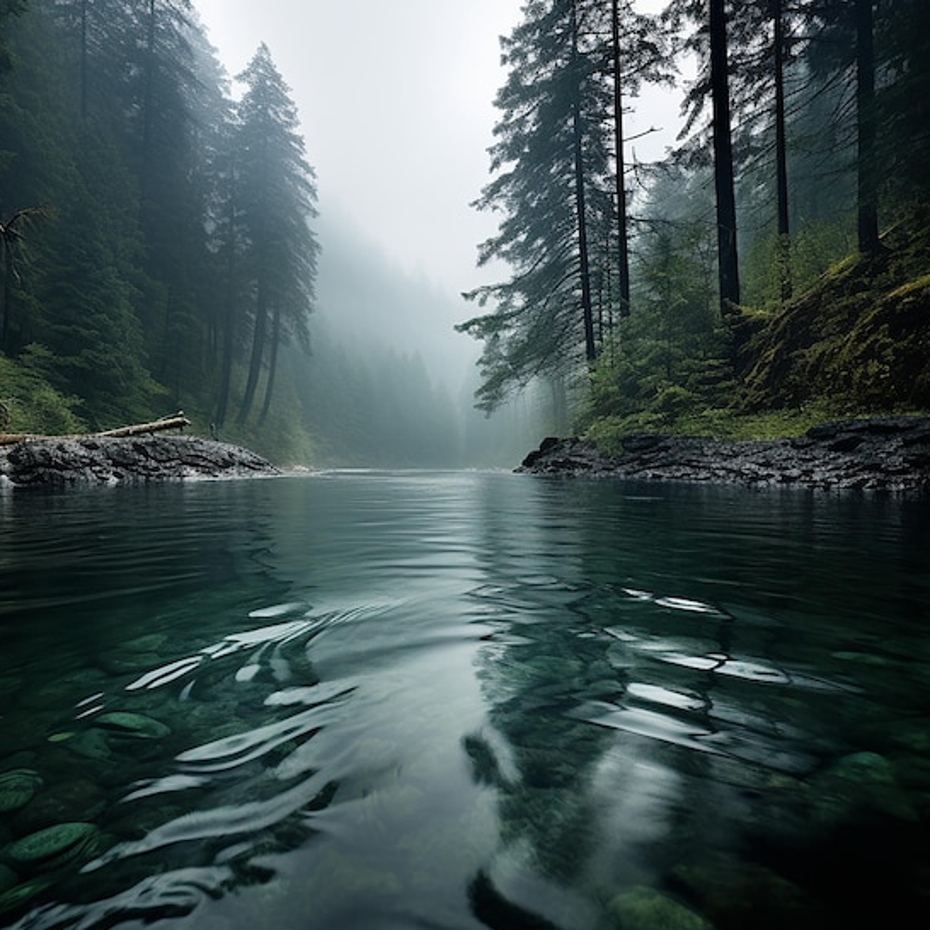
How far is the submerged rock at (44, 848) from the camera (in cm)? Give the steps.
Endpoints: (4, 860), (97, 827)
Real span ≈ 17.2 cm
Span in the image = √((97 − 4)² + (860 − 827)²) = 99 px
Focal length ≈ 530 px
Depth = focal length × real span / span in the image = 530 × 17.2 / 99 = 92.1 cm
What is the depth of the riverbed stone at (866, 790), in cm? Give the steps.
Endpoints: (816, 784), (912, 804)
Real span ≈ 19.3 cm
Span in the image = √((912 − 816)² + (804 − 784)²) = 98 px
Depth = focal length × real span / span in the image = 530 × 19.3 / 98 = 104.4 cm
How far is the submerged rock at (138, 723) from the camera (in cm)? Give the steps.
Endpoints: (98, 717), (170, 731)
Real span ≈ 19.1 cm
Span in the image = √((170 − 98)² + (731 − 717)²) = 73 px
Depth = focal length × real span / span in the image = 530 × 19.1 / 73 = 138.7 cm
